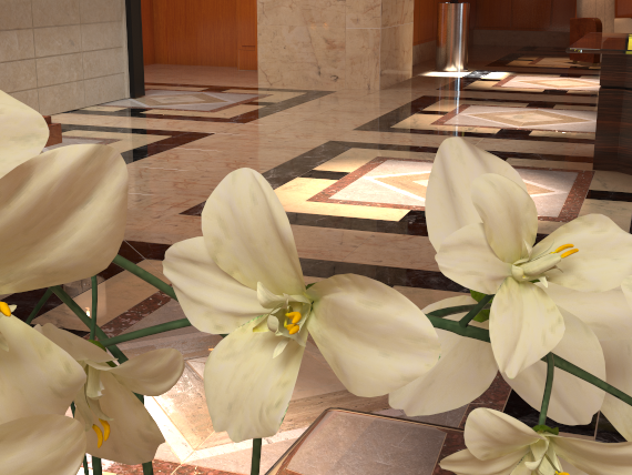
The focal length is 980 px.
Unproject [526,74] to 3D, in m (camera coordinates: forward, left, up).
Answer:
(11.35, -2.43, 1.88)

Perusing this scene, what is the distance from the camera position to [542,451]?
1.11 feet

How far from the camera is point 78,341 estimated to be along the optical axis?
325mm

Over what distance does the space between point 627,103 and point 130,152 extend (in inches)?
121

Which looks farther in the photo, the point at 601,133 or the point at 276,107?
the point at 276,107

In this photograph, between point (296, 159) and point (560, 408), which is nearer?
point (560, 408)

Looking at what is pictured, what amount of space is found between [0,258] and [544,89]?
10063mm

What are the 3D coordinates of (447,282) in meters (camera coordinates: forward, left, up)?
(3.69, -0.50, -0.17)

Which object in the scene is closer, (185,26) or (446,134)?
(446,134)

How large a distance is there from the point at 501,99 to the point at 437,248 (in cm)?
887

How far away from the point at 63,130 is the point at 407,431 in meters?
6.21

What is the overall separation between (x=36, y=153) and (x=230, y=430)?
123 mm

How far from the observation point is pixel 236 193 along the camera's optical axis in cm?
31

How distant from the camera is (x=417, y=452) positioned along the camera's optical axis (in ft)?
4.37

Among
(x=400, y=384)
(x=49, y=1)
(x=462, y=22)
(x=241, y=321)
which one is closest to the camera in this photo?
(x=400, y=384)

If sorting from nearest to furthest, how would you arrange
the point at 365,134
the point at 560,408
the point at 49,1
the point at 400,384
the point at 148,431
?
the point at 400,384
the point at 148,431
the point at 560,408
the point at 365,134
the point at 49,1

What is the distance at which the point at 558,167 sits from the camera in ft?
19.4

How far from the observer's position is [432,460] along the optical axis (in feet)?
4.30

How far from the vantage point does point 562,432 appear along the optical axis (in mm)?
2479

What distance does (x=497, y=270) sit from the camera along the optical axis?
1.11 feet

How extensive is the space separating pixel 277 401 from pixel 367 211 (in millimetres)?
4484

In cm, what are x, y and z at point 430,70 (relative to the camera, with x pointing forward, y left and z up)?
(1179, -138, 200)

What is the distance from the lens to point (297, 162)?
237 inches
